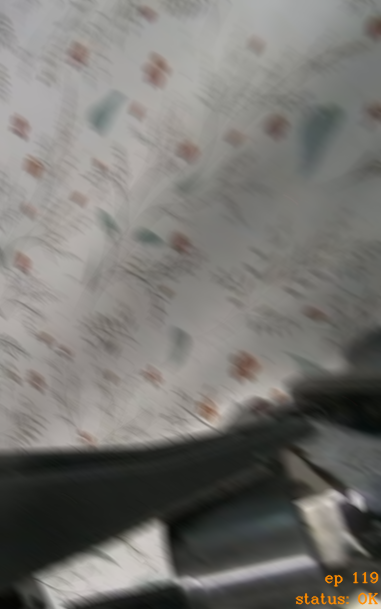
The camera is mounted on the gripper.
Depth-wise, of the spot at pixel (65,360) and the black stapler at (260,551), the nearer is the black stapler at (260,551).
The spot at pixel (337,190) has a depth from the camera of 0.299 metres.
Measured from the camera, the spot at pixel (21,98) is 0.469 metres away.
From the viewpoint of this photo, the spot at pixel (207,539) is 0.084 metres away.
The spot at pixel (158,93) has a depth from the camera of 0.379 metres.
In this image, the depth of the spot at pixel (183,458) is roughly 0.088 metres.
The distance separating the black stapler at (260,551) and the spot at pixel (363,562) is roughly 0.017 metres.
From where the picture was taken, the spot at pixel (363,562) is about 0.083 metres away.
